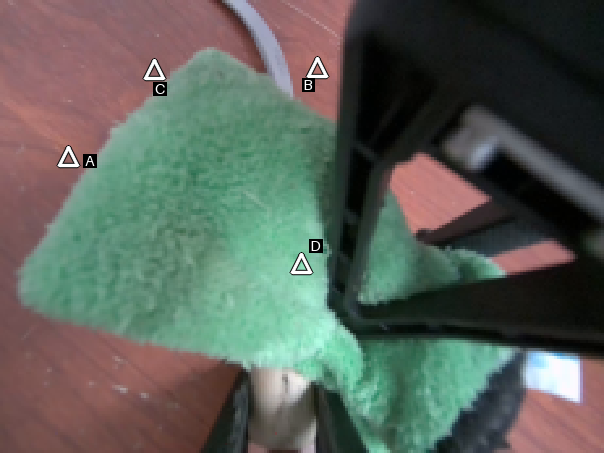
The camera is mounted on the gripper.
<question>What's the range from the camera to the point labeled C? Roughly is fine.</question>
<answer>About 142 mm.</answer>
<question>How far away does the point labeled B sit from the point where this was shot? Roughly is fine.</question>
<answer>About 186 mm.</answer>
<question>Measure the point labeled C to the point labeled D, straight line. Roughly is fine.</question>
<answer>About 146 mm.</answer>
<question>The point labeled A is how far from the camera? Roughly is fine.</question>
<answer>About 109 mm.</answer>
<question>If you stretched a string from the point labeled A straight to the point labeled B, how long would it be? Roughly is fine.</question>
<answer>About 159 mm.</answer>
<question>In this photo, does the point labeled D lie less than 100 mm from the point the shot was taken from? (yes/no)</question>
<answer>Yes.</answer>
